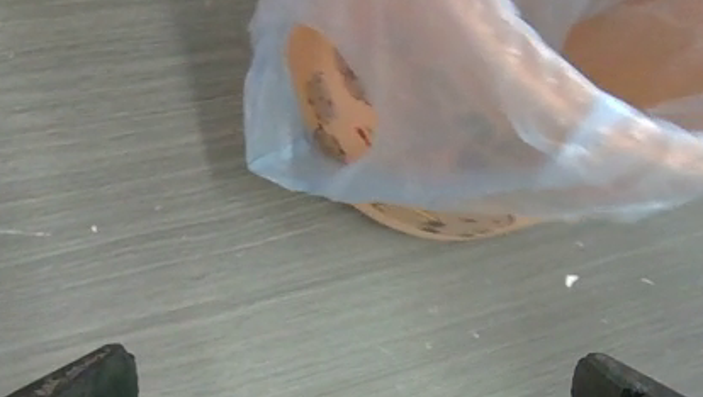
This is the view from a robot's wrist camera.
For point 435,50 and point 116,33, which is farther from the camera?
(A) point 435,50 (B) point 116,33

(B) point 116,33

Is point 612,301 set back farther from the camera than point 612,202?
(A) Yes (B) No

(A) Yes

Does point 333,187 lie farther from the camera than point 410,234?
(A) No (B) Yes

(A) No

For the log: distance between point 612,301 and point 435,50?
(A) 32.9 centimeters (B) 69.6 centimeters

(A) 32.9 centimeters

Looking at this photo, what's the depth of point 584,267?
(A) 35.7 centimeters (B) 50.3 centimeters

(B) 50.3 centimeters

